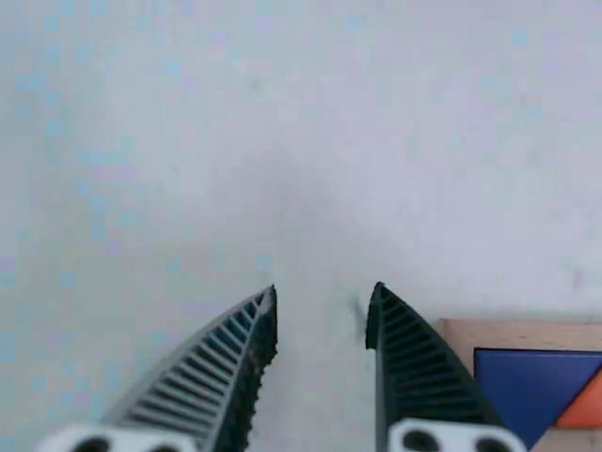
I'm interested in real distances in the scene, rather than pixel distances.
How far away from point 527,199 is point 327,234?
0.262 ft

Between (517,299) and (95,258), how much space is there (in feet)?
0.539

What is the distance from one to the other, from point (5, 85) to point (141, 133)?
66mm

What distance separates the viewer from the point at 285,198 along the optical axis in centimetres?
17.1

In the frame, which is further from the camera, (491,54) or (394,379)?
(491,54)

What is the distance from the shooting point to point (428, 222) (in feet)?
0.550

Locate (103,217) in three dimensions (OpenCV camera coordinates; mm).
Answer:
(-79, -5, 171)

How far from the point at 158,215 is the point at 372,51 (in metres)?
0.112

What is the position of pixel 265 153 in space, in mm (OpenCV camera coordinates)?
(-15, -31, 174)

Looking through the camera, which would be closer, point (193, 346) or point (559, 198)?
point (193, 346)

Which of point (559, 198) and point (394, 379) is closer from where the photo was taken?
point (394, 379)

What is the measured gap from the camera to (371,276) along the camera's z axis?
0.165m

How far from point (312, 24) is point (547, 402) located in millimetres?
172

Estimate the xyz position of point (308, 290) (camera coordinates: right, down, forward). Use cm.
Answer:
(0.3, 2.4, 16.4)

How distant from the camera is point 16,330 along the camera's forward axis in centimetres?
16.6

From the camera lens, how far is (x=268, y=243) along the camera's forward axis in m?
0.168

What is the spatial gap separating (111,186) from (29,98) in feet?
0.180

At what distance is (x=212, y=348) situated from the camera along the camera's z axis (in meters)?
0.102

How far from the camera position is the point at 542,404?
148 millimetres

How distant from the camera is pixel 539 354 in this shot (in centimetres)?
15.1

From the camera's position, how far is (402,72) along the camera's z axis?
0.178 m
